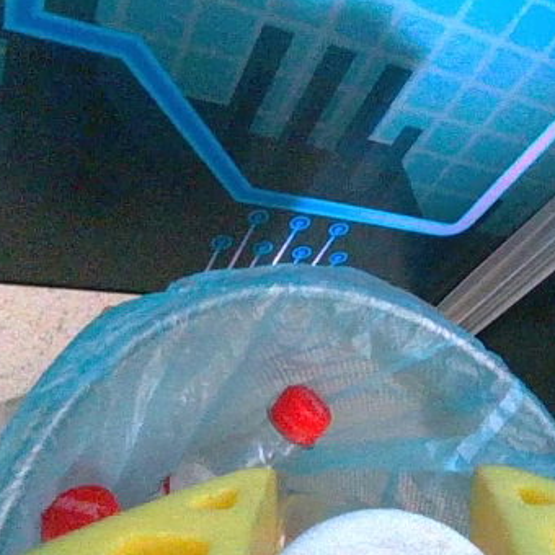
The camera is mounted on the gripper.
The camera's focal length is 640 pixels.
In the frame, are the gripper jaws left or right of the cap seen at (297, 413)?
Right
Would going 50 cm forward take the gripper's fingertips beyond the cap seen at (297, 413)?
Yes
